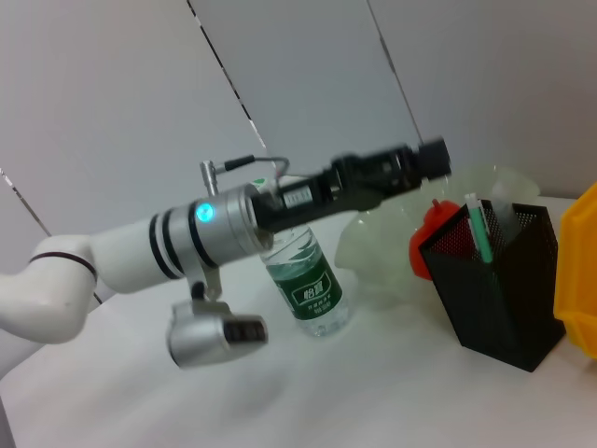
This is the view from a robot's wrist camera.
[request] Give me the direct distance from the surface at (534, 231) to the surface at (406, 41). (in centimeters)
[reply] Just about 34.3 centimeters.
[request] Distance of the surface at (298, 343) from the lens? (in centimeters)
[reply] It's about 60.5 centimeters away.
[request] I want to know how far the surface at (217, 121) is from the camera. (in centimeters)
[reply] 103.6 centimeters from the camera.
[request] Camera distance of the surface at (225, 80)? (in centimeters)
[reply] Close to 103.4 centimeters.
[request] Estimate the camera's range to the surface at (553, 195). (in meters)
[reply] About 0.640 meters from the camera.
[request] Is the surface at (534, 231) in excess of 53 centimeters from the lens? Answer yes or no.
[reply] no
